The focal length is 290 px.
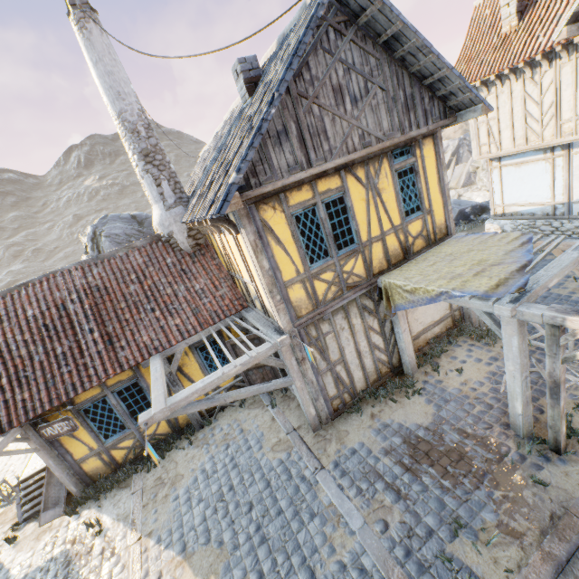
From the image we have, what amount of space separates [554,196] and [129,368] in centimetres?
1654

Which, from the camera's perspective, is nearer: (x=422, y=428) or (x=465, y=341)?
(x=422, y=428)

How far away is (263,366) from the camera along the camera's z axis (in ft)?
30.2

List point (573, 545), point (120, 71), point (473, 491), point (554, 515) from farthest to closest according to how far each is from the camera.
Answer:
point (120, 71) > point (473, 491) > point (554, 515) > point (573, 545)

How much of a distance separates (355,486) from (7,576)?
27.3 feet

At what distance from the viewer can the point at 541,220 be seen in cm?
1223

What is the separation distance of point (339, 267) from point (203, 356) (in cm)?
513

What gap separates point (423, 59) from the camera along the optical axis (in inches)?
237

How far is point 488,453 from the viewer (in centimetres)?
565

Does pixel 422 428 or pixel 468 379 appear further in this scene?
pixel 468 379

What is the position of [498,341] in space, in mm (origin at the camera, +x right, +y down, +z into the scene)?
(5929, 1473, 8195)

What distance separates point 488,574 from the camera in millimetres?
4195

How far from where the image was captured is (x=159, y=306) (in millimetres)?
8734

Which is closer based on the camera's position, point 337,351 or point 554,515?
point 554,515

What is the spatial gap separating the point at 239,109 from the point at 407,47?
446 centimetres

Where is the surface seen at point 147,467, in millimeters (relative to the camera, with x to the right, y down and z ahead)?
(-3958, 4970, 8094)

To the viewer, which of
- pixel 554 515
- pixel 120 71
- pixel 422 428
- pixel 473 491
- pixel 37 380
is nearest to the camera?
pixel 554 515

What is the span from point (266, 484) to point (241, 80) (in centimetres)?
943

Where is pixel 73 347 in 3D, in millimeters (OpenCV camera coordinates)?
(-5875, 1589, 7883)

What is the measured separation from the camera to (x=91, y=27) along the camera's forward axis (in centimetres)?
789

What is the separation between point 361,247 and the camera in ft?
22.9

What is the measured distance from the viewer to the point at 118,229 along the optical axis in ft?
51.2

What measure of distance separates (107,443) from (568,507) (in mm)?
10223
